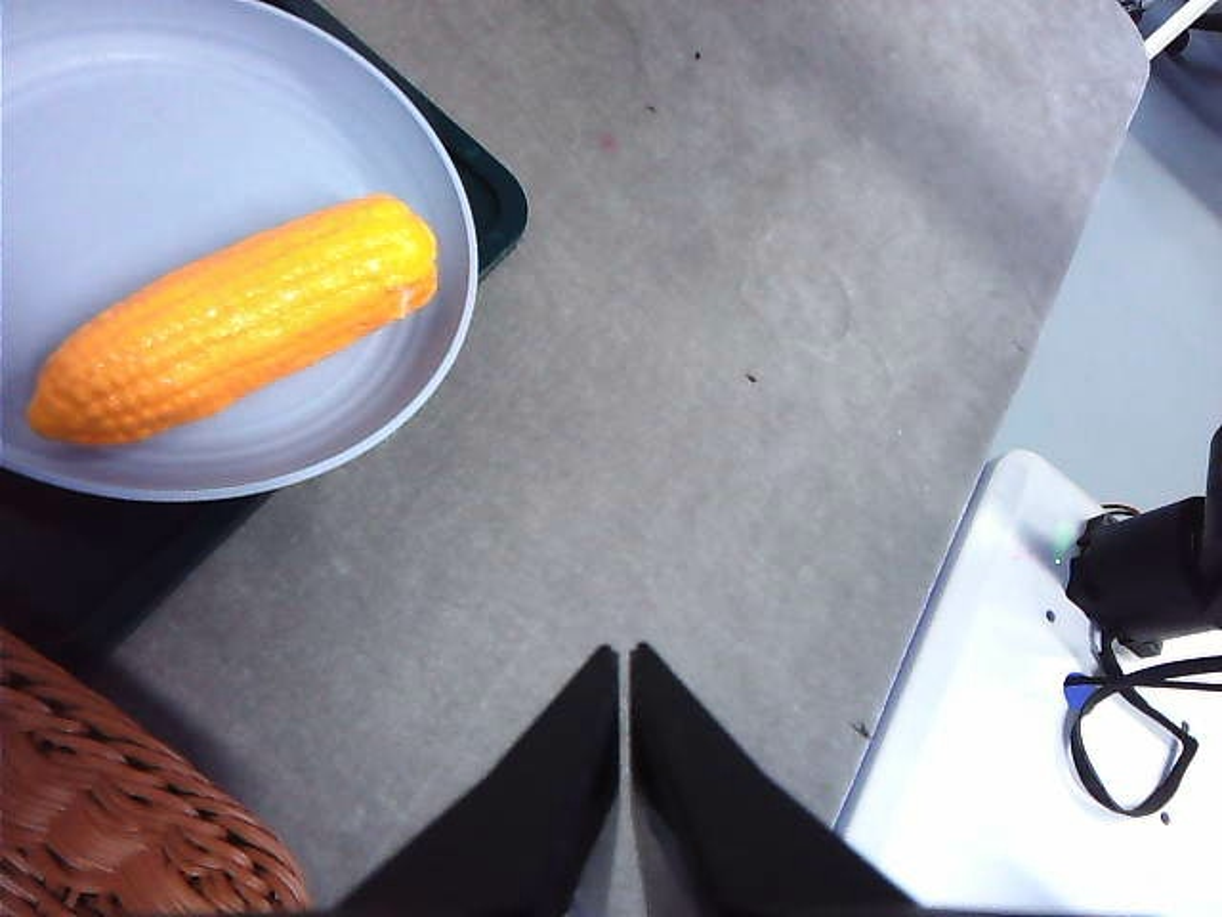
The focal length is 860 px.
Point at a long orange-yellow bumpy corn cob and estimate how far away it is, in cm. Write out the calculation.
Position in the image: (264, 306)
Opposite edges: (30, 423), (427, 225)
Size in pixels = sqrt((427 - 30)^2 + (423 - 225)^2) = 444 px
Real size: about 14.5 cm
Depth = focal length * real size / size in pixels = 860 * 14.5 / 444 = 28.1 cm
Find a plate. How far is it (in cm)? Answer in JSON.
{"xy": [176, 128], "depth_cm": 33.3}
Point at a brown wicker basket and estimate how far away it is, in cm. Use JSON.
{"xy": [111, 826], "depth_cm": 21.8}
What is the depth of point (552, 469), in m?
0.35
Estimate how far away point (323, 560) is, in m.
0.30
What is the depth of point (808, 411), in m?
0.42
